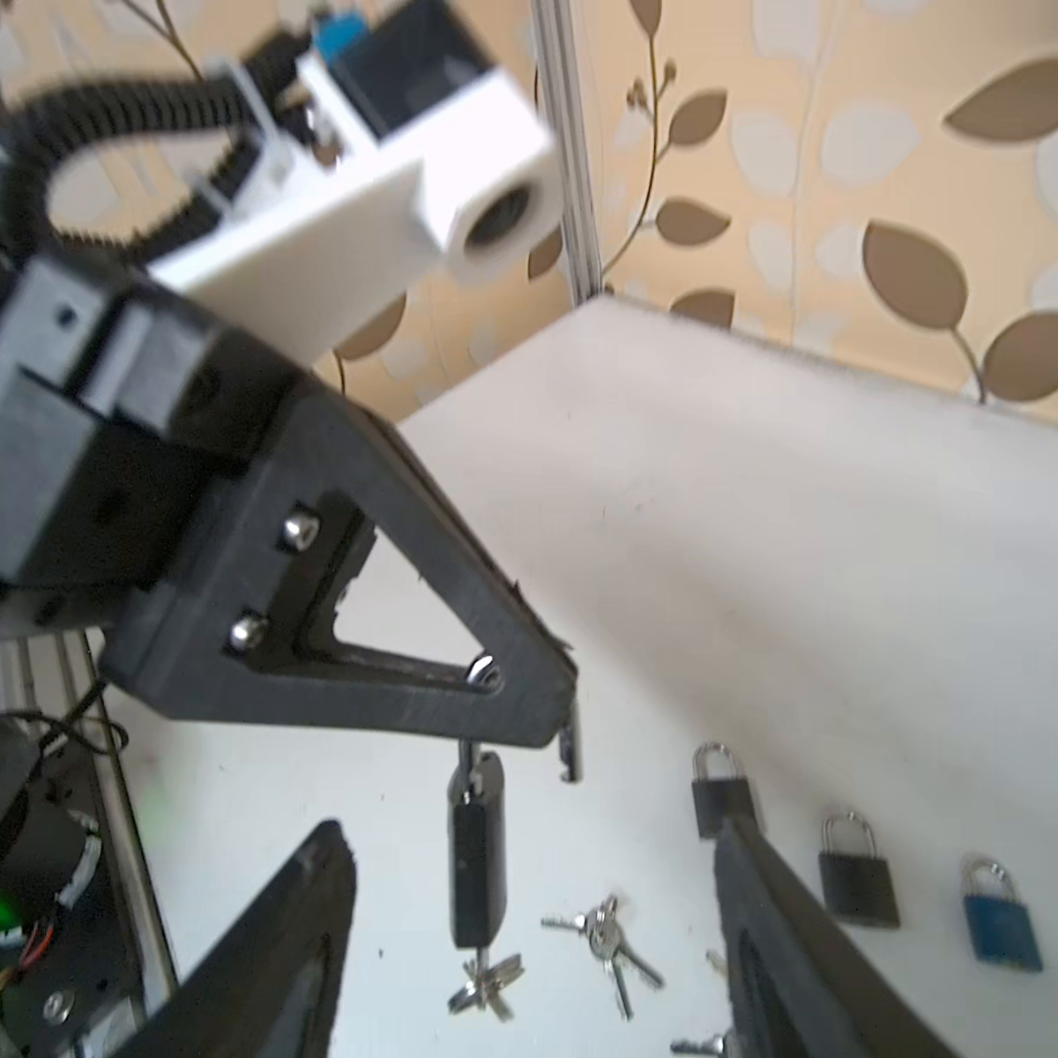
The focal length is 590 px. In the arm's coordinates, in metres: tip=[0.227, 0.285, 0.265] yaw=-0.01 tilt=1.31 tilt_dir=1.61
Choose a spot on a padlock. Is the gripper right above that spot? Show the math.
Padlock: at (480, 871)
Spot straight below the gripper: below the picture
Gap right in the picture: about -0.017 m
Gap up in the picture: about 0.010 m
Picture right, in the arm's axes = (cos(yaw), sin(yaw)) = (cos(-0.01), sin(-0.01)) = (1.000, -0.010)
Picture up, in the arm's axes = (-sin(yaw), cos(yaw)) = (0.010, 1.000)
Move = gap right * picture right + gap up * picture up = -0.017 * (1.000, -0.010) + 0.010 * (0.010, 1.000) = (-0.017, 0.010) m
Target = tip + move = (0.227, 0.285) + (-0.017, 0.010) = (0.210, 0.295) m
Length of the move = sqrt((-0.017)^2 + 0.010^2) = 0.01972 m
Lined up (within 0.02 m)? 0.01972 < 0.02, so yes
